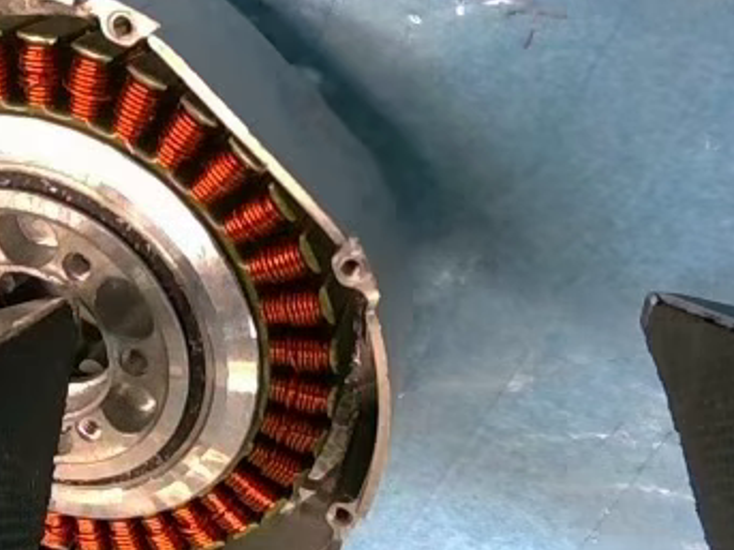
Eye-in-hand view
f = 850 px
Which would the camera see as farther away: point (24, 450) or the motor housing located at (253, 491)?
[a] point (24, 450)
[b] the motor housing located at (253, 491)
b

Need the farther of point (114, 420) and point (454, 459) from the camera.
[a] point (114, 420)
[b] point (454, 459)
b

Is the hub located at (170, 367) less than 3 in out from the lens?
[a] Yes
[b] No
b

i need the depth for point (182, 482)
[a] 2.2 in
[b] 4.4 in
b

